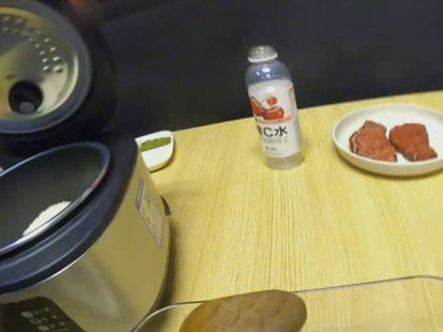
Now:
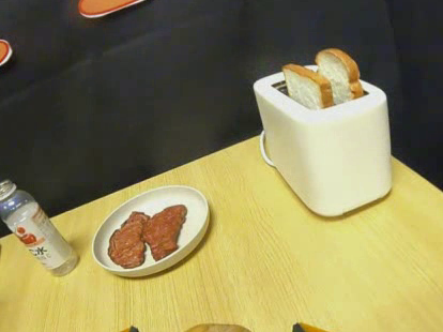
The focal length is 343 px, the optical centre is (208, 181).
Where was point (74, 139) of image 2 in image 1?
[299, 46]
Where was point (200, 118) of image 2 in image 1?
[422, 58]
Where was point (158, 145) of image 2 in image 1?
[379, 73]
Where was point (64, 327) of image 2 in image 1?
[308, 220]
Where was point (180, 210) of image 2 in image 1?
[421, 127]
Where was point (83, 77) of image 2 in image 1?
out of view
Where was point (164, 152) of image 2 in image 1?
[381, 82]
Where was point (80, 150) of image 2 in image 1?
[301, 58]
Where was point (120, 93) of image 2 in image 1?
[359, 13]
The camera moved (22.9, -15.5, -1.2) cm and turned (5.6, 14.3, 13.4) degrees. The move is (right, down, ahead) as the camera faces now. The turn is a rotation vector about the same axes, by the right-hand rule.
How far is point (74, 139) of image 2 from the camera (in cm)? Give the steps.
In image 1: (299, 46)
Lens distortion: too large to triangulate
Depth: about 66.3 cm
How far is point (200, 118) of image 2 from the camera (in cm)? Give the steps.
In image 1: (422, 58)
Lens distortion: too large to triangulate
Depth: about 68.7 cm
